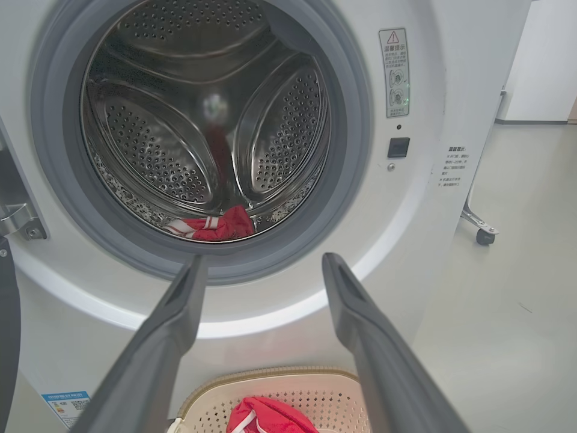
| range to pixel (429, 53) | 28.5 centimeters |
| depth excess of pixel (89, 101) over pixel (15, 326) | 5.2 centimeters |
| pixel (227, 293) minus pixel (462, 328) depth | -45.8 centimeters |
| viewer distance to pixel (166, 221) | 35.0 centimeters |
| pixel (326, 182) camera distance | 35.1 centimeters |
